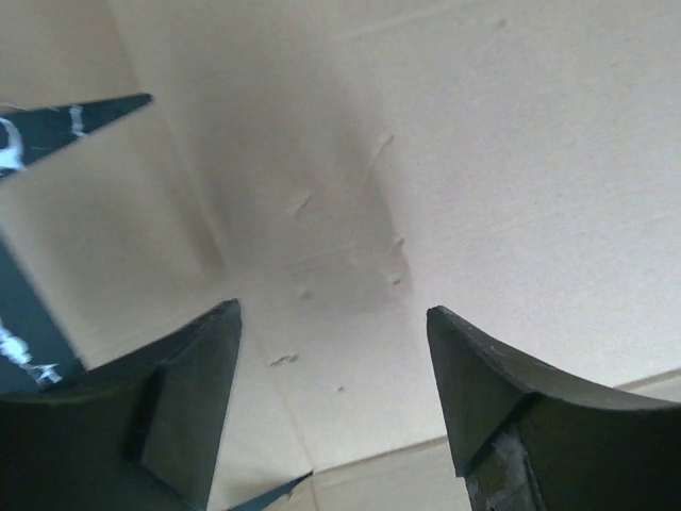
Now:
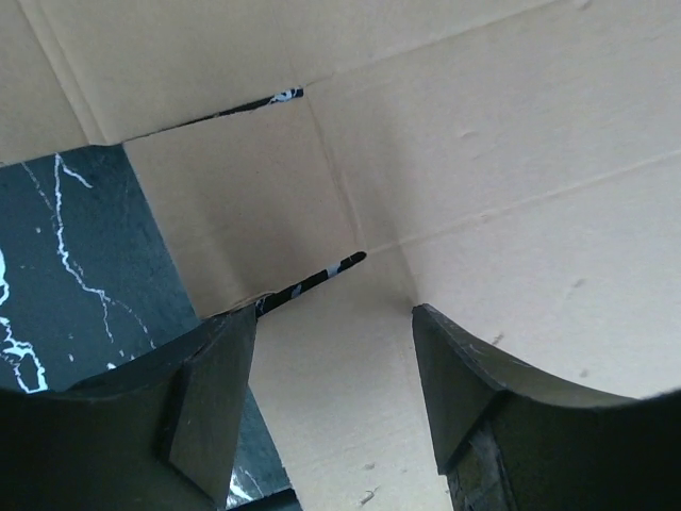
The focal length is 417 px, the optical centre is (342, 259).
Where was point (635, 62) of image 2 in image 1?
out of view
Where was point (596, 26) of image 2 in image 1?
out of view
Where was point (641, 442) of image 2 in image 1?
on the gripper
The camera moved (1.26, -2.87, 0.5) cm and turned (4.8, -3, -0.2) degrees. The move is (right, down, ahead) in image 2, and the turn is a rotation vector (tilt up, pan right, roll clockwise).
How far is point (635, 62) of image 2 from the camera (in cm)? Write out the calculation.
In image 1: out of view, so can't triangulate
Depth: about 13.6 cm
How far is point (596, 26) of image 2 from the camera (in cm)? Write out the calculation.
In image 1: out of view, so can't triangulate
Depth: about 13.2 cm
